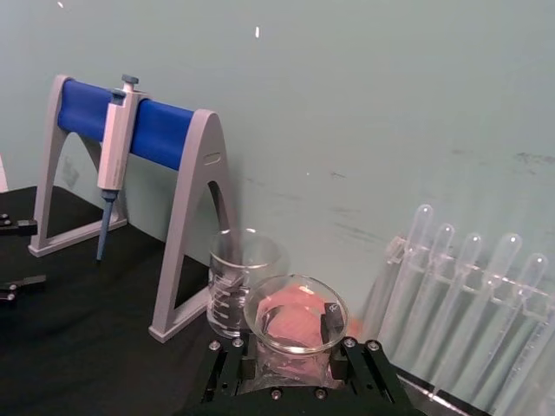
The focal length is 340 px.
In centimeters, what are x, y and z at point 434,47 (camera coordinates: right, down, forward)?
(14.5, -14.6, 30.7)

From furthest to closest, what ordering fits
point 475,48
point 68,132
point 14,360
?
point 68,132 > point 14,360 > point 475,48

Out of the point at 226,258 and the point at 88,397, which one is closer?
the point at 88,397

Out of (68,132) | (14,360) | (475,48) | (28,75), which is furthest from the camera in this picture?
(28,75)

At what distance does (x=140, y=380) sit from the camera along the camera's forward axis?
366mm

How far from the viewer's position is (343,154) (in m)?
0.387

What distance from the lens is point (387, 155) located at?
36.1 cm

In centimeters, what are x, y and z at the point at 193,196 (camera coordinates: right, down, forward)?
(-9.1, -1.3, 38.2)

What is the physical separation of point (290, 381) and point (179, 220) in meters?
0.275

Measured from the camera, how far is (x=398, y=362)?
0.424 meters

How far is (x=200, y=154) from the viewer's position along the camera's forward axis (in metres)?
0.369

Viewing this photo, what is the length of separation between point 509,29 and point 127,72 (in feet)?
1.685

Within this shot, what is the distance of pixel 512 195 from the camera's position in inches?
12.13

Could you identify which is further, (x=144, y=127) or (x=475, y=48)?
(x=144, y=127)

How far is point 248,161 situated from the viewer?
1.527 ft

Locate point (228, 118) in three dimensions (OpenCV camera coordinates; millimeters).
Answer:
(-63, -122, 462)

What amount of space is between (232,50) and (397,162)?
0.806 feet

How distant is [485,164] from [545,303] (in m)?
0.144

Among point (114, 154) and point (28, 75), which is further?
point (28, 75)

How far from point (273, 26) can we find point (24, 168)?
810 millimetres

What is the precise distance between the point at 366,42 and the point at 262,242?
26.4 cm

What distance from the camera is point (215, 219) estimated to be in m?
0.538

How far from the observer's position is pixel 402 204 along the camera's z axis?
1.206 feet
